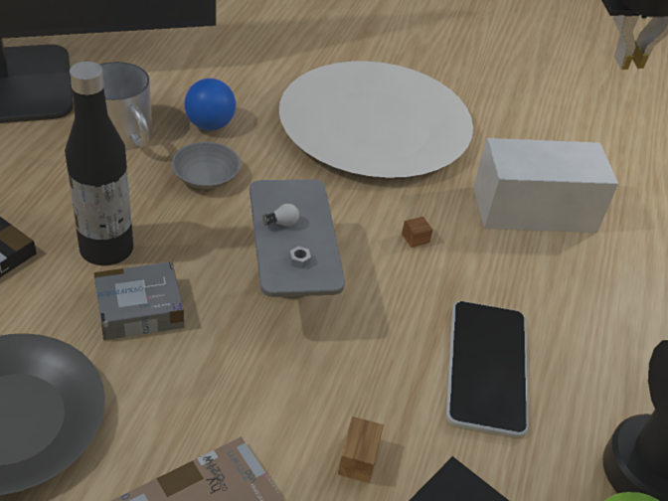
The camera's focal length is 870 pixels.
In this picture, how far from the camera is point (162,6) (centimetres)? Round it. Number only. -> 113
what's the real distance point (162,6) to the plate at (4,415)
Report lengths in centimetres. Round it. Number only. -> 59
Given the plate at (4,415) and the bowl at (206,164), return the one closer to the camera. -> plate
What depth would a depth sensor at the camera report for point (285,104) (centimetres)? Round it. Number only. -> 116
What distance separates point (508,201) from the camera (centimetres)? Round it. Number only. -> 102
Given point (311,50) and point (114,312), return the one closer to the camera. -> point (114,312)
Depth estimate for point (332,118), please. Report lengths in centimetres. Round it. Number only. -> 117
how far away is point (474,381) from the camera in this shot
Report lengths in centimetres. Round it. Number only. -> 87
